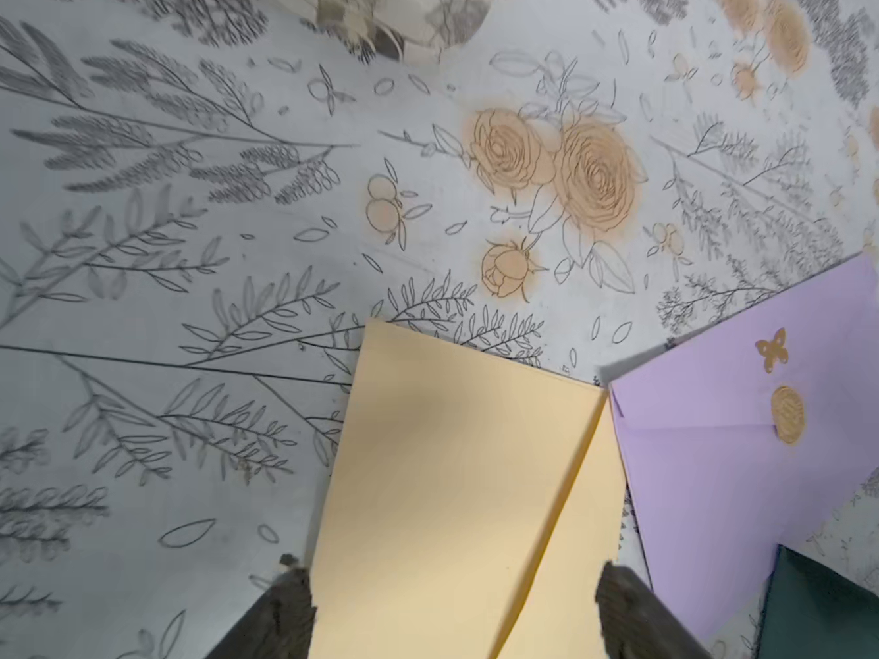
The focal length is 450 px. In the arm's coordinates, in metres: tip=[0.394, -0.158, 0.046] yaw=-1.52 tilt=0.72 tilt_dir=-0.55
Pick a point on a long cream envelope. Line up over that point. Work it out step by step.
Long cream envelope: at (469, 535)
Where the gripper would land: (393, 538)
Error right in the image ~ 0.025 m
Error up in the image ~ -0.002 m
Image right, in the arm's axes = (cos(yaw), sin(yaw)) = (cos(-1.52), sin(-1.52)) = (0.051, -0.999)
Image up, in the arm's axes = (-sin(yaw), cos(yaw)) = (0.999, 0.051)
Move = error right * image right + error up * image up = 0.025 * (0.051, -0.999) + (-0.002) * (0.999, 0.051) = (-0.001, -0.025) m
Target = tip + move = (0.394, -0.158) + (-0.001, -0.025) = (0.393, -0.183) m
Length of the move = sqrt((-0.001)**2 + (-0.025)**2) = 0.025 m
Lined up before moving (within 0.02 m)? 0.025 >= 0.02, so no
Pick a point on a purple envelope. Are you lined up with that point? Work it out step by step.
Purple envelope: at (732, 491)
Where the gripper would land: (393, 538)
Error right in the image ~ 0.153 m
Error up in the image ~ -0.002 m
Image right, in the arm's axes = (cos(yaw), sin(yaw)) = (cos(-1.52), sin(-1.52)) = (0.051, -0.999)
Image up, in the arm's axes = (-sin(yaw), cos(yaw)) = (0.999, 0.051)
Move = error right * image right + error up * image up = 0.153 * (0.051, -0.999) + (-0.002) * (0.999, 0.051) = (0.006, -0.153) m
Target = tip + move = (0.394, -0.158) + (0.006, -0.153) = (0.400, -0.311) m
Length of the move = sqrt(0.006**2 + (-0.153)**2) = 0.153 m
Lined up (within 0.02 m)? 0.153 >= 0.02, so no
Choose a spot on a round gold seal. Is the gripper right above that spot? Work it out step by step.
Round gold seal: at (785, 403)
Where the gripper would land: (393, 538)
Error right in the image ~ 0.198 m
Error up in the image ~ 0.033 m
Image right, in the arm's axes = (cos(yaw), sin(yaw)) = (cos(-1.52), sin(-1.52)) = (0.051, -0.999)
Image up, in the arm's axes = (-sin(yaw), cos(yaw)) = (0.999, 0.051)
Move = error right * image right + error up * image up = 0.198 * (0.051, -0.999) + 0.033 * (0.999, 0.051) = (0.043, -0.196) m
Target = tip + move = (0.394, -0.158) + (0.043, -0.196) = (0.437, -0.354) m
Length of the move = sqrt(0.043**2 + (-0.196)**2) = 0.201 m
Lined up (within 0.02 m)? 0.201 >= 0.02, so no
